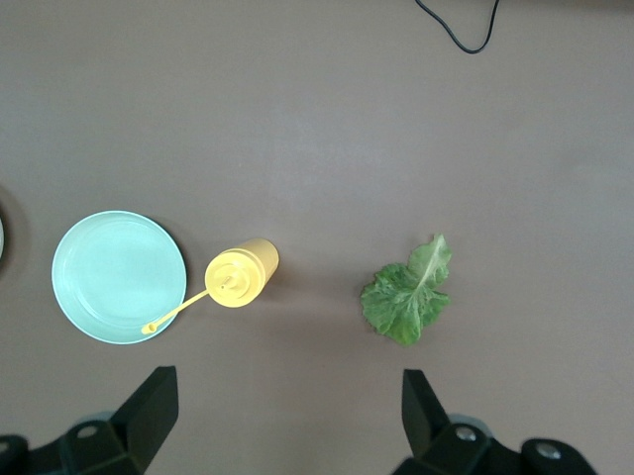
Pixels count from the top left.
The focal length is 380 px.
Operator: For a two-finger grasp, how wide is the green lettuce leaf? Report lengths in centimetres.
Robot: About 10.6 centimeters.
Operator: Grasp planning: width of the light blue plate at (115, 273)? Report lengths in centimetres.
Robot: About 19.5 centimeters.
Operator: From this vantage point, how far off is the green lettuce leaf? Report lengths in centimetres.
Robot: About 56.4 centimeters.
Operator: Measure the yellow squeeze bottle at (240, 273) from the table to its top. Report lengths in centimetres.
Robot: About 17.6 centimeters.
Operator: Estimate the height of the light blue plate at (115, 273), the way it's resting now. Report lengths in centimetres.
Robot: About 2.3 centimeters.
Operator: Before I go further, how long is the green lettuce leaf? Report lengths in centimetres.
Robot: About 16.2 centimeters.
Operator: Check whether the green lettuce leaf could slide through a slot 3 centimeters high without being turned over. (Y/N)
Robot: Y.
